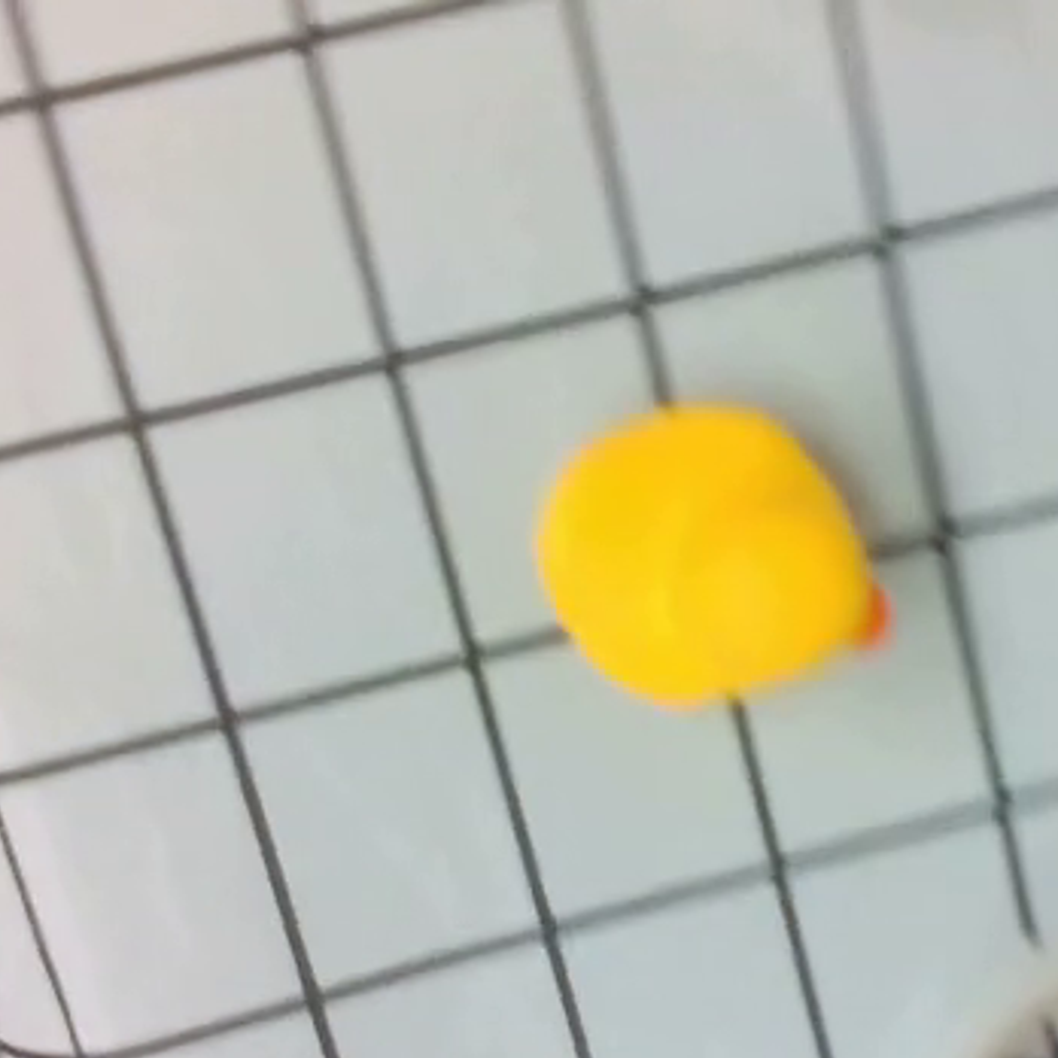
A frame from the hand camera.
Which side of the yellow duck do I nudge, left or right, so it ends up farther from the middle of the image?
Answer:
Left.
Looking at this photo's reflection in a mirror, which side of the picture is the yellow duck on, left or right?
Answer:
Left.
